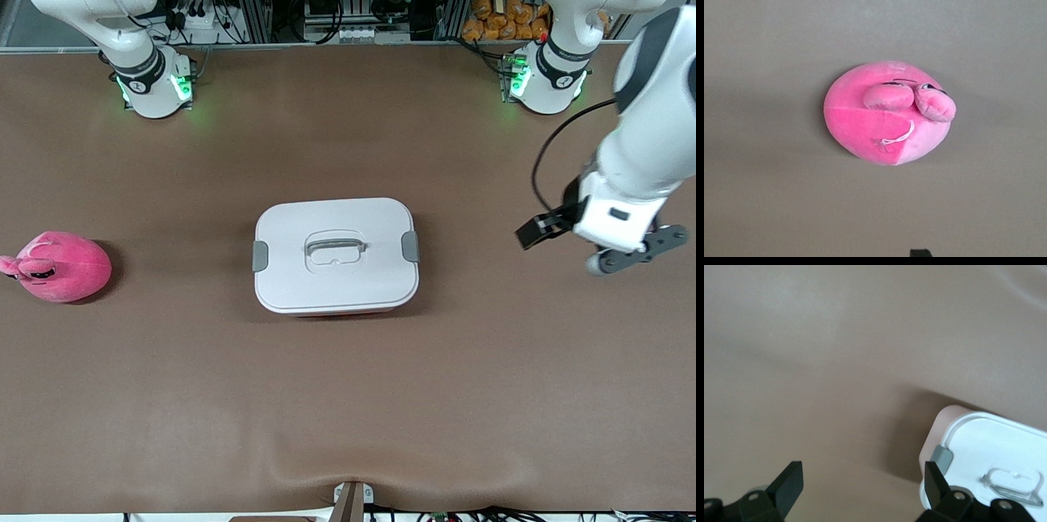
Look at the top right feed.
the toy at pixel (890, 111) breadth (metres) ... 0.16
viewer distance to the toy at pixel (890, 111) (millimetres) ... 477
